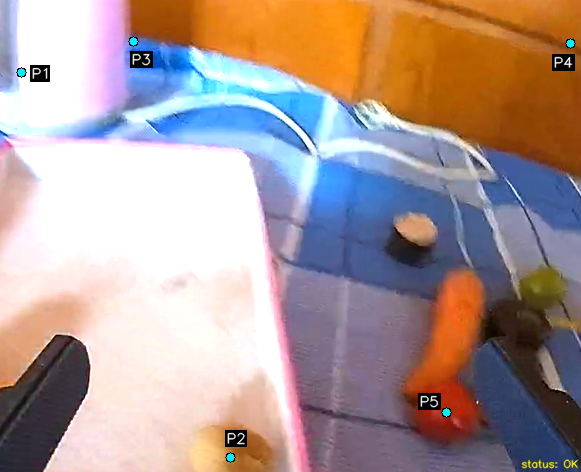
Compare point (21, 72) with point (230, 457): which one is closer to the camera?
point (230, 457)
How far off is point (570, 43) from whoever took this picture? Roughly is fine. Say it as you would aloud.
forty-seven centimetres
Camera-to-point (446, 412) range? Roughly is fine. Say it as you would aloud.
eighteen centimetres
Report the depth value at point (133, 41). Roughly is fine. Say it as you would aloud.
fifty-two centimetres
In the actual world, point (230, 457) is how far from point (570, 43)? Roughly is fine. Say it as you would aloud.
sixty centimetres
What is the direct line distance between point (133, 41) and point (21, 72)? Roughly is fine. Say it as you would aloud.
twenty-two centimetres
